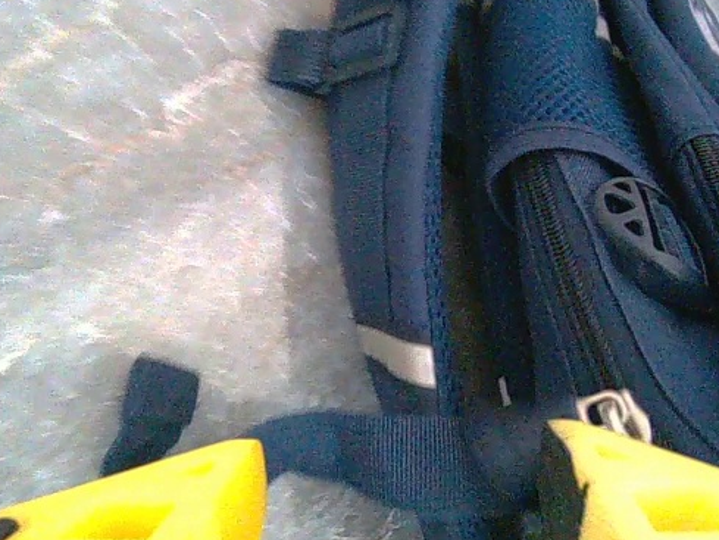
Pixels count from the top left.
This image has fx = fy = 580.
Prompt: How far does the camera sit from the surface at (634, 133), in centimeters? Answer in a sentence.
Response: Measured from the camera, the surface at (634, 133) is 17.8 cm away.

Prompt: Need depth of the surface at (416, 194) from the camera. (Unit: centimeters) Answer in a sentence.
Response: The camera is separated from the surface at (416, 194) by 16.2 cm.

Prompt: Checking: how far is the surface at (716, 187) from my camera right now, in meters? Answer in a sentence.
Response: From where the picture was taken, the surface at (716, 187) is about 0.158 m away.

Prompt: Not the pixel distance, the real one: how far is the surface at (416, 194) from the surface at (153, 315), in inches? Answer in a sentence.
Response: Measured in 3D, the distance from the surface at (416, 194) to the surface at (153, 315) is 3.5 in.

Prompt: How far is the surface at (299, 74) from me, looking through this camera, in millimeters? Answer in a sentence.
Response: The distance from the camera to the surface at (299, 74) is 207 mm.

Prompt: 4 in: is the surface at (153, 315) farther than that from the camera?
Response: Yes.

